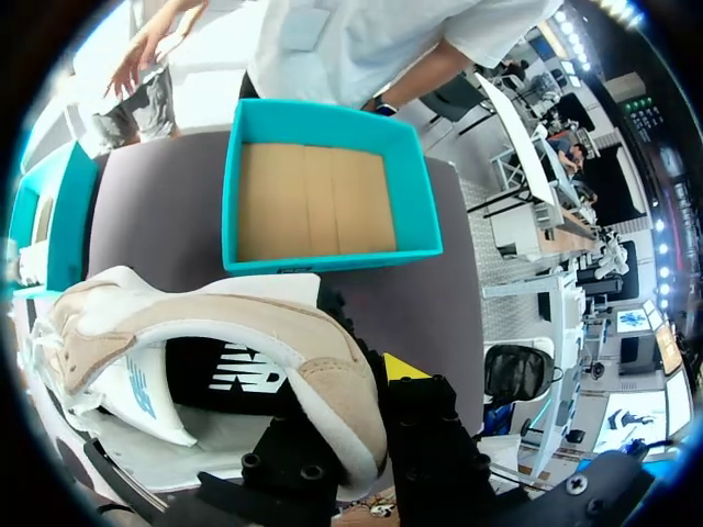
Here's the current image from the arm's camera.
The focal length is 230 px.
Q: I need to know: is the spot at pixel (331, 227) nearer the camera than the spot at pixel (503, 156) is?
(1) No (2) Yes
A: (2) Yes
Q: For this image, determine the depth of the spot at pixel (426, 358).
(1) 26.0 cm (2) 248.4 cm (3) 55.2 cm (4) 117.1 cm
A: (3) 55.2 cm
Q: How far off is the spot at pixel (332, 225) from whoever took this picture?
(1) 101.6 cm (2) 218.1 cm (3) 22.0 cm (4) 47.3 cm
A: (4) 47.3 cm
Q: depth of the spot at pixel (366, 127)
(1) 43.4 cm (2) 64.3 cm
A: (1) 43.4 cm
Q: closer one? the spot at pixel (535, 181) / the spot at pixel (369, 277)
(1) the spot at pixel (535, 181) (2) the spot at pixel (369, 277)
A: (2) the spot at pixel (369, 277)
